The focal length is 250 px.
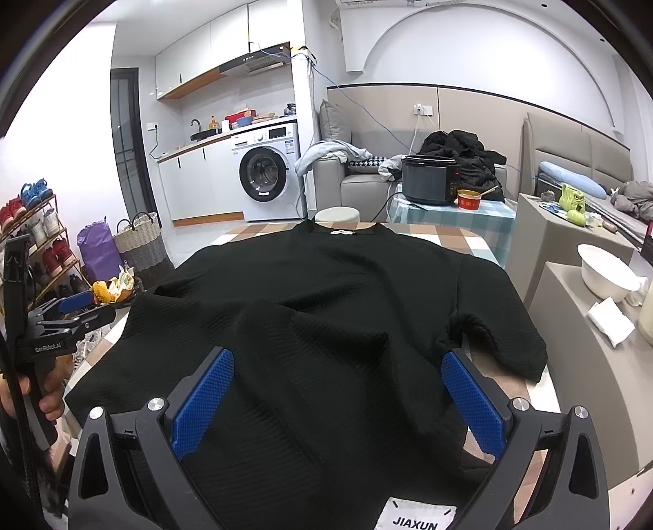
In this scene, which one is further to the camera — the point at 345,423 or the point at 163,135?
the point at 163,135

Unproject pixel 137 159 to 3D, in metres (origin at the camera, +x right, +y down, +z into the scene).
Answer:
(-2.437, -1.501, 2.091)

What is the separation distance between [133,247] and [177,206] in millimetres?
1682

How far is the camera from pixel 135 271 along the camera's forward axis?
1.359 meters

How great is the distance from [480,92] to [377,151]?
1.428 metres

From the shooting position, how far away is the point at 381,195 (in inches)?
68.91

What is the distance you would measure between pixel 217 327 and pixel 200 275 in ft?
0.605

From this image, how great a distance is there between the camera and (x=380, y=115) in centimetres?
216.7

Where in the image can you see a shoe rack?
(36, 245)

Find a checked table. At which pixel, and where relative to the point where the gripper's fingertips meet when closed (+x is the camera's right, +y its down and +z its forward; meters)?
(461, 236), offset (0.315, -0.147, 0.431)

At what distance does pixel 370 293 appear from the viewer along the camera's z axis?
0.372 metres

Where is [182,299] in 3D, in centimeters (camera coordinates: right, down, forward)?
(-24.6, 3.1, 35.2)

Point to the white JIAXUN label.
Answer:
[420,517]

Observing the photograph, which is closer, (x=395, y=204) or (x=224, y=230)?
(x=395, y=204)

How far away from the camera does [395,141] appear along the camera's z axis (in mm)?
2237

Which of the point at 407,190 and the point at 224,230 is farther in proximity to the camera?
the point at 224,230

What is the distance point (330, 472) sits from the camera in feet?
0.553

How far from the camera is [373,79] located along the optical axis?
1.987m

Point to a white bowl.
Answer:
(607, 272)

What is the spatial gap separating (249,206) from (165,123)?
1.984 meters

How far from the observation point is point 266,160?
6.739 feet
